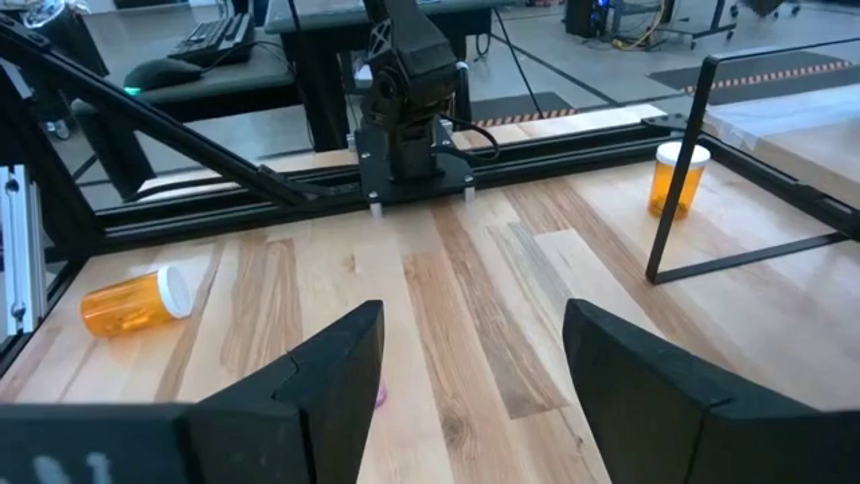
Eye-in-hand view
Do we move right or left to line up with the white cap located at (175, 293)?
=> Pretty sure it's left.
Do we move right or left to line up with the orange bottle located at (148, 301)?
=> Pretty sure it's left.
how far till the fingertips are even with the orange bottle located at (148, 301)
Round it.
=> Something like 21 cm.
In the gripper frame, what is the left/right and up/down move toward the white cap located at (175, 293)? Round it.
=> To center the white cap located at (175, 293) on the tool axis, the gripper moves 23 cm to the left and 11 cm down.
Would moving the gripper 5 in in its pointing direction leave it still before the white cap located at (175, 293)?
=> yes
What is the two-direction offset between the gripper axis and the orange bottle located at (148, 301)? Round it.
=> Go 24 cm to the left and 11 cm down.
